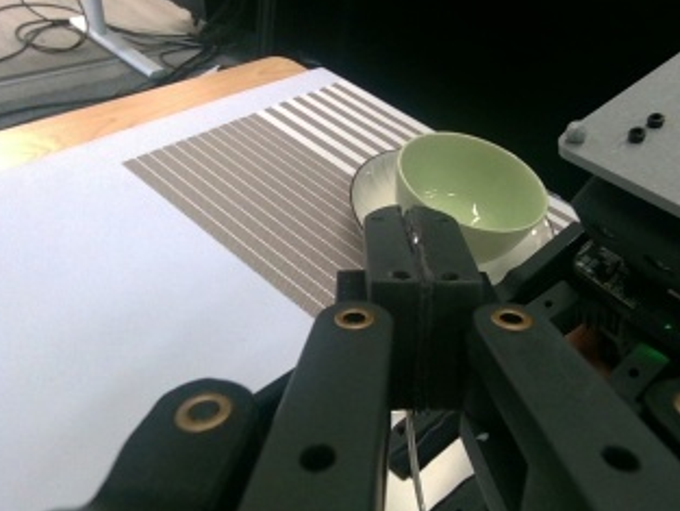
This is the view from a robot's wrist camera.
### Estimate the camera's range to the surface at (622, 181). Report lengths in centimeters. Number only.
12.8

### Give me the depth of the surface at (550, 368). Report lengths in centimeters. Number only.
6.2

### Estimate the real-world distance between the surface at (550, 368) and the surface at (594, 70). Report lengths in centimeters. Number only.
115.9

### Where along the depth axis is the surface at (187, 44), counting from the camera? Report lengths in centimeters. Number only.
199.3

